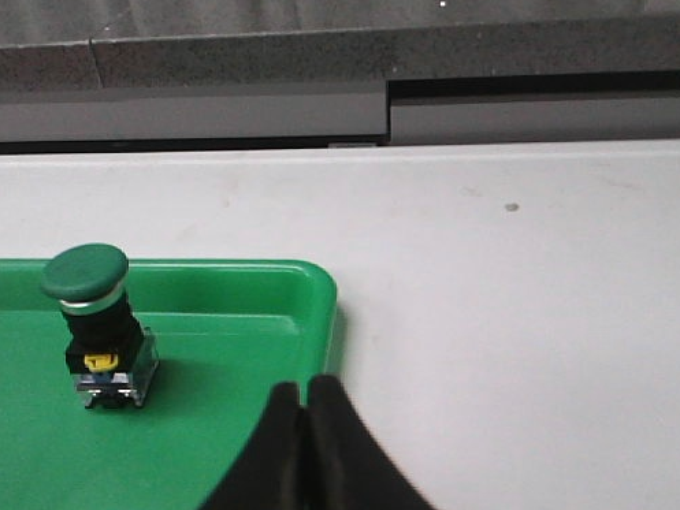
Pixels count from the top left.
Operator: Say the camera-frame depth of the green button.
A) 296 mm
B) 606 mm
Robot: A)
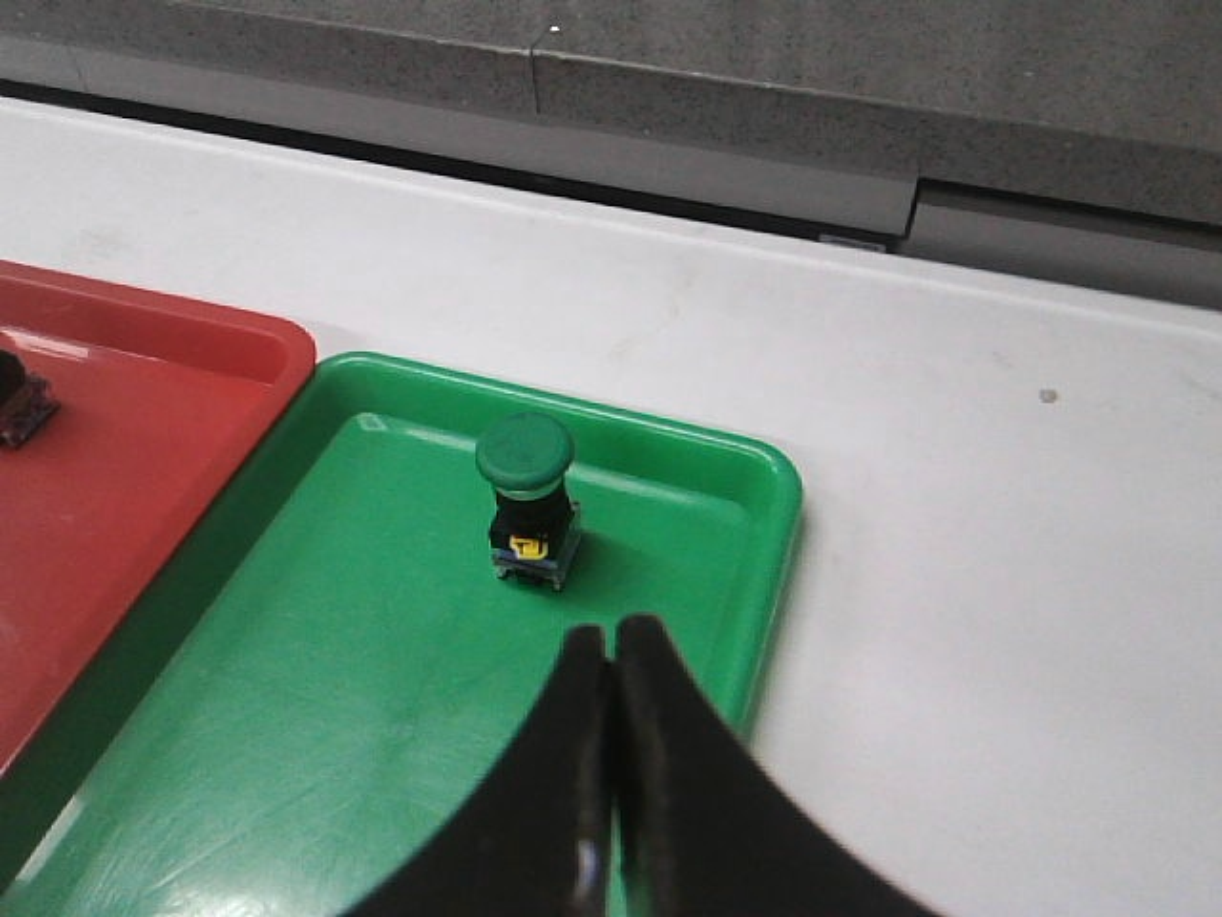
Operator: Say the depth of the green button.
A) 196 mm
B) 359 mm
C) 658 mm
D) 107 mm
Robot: B)
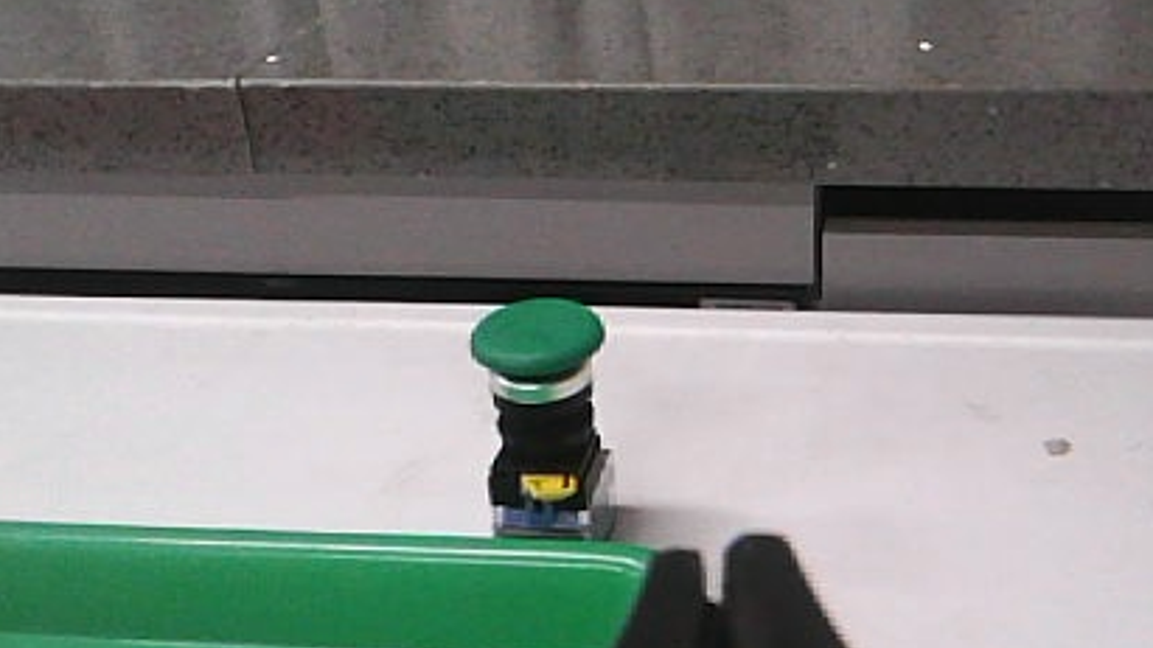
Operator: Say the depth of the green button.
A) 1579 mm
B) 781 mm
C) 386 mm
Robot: C)
